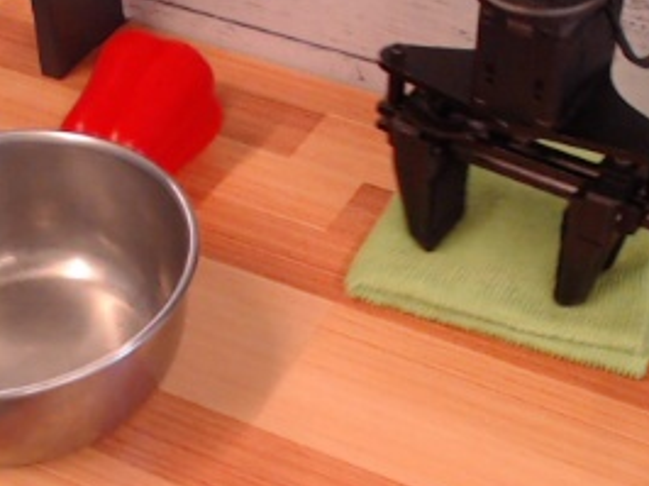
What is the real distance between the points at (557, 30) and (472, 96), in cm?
4.3
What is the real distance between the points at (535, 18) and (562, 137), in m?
0.04
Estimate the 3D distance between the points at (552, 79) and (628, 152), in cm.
3.2
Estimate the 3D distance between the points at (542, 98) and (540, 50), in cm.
1.6
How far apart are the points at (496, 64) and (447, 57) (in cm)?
3.5
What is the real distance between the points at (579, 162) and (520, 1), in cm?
6.8
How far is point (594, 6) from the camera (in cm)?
41.3
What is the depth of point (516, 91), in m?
0.44
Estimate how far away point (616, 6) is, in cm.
44.8
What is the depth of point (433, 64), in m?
0.47
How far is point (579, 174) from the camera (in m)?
0.46
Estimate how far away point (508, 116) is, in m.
0.45
